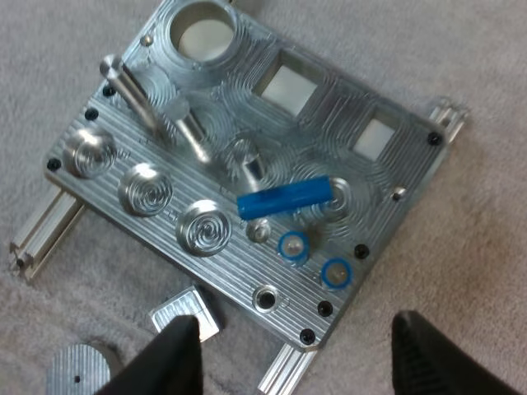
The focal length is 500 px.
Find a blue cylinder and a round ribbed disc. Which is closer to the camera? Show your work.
Blue cylinder: pixel (315, 191), depth: about 33.6 cm
Round ribbed disc: pixel (79, 370), depth: about 37.1 cm
Comparison: 33.6 < 37.1
Answer: blue cylinder
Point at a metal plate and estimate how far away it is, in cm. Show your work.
Position in the image: (302, 146)
Endpoints: (175, 263), (311, 55)
Size in the image = sqrt((311 - 175)^2 + (263 - 55)^2) = 249 px
Actual size: about 18.3 cm
Distance from the camera = focal length * actual size / size in the image = 500 * 18.3 / 249 = 36.7 cm
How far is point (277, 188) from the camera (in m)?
0.344
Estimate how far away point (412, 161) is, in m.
0.354
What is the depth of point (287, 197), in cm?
33.7
